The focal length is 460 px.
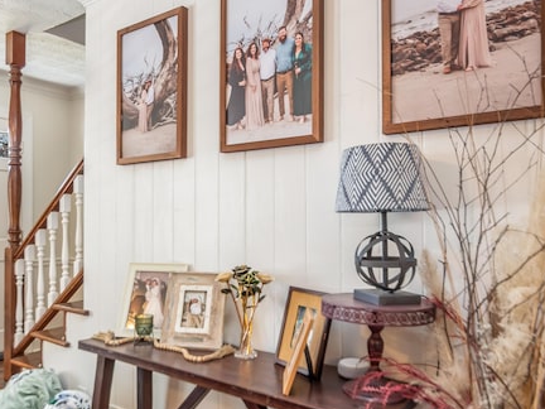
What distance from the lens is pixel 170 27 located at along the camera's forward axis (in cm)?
201

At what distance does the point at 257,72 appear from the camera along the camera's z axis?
173 centimetres

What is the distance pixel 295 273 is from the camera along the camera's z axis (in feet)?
5.40

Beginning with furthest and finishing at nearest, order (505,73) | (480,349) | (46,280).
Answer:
(46,280)
(505,73)
(480,349)

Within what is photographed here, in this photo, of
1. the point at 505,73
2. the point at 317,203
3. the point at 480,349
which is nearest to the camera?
the point at 480,349

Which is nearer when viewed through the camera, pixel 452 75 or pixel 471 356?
pixel 471 356

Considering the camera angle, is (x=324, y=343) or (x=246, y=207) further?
(x=246, y=207)

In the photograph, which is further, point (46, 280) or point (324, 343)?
point (46, 280)

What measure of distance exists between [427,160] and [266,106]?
24.0 inches

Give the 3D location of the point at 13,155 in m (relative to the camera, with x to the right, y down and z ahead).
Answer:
(-1.70, -0.32, 2.94)

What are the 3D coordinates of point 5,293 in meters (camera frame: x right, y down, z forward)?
(-1.75, 0.58, 2.93)

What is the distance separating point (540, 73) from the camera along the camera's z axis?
1.24 m

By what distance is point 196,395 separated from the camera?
163 cm

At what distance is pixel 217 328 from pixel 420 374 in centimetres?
87

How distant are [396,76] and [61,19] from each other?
2.22 m

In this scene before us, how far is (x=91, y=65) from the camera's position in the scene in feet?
7.79

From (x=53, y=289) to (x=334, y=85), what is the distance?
2.10m

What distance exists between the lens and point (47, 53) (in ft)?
11.0

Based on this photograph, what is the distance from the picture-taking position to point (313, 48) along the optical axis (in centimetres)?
159

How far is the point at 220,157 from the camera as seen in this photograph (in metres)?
1.87

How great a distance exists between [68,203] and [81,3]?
114 centimetres

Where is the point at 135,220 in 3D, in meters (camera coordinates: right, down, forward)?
(-0.65, 0.07, 2.14)

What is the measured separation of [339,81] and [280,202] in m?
0.47
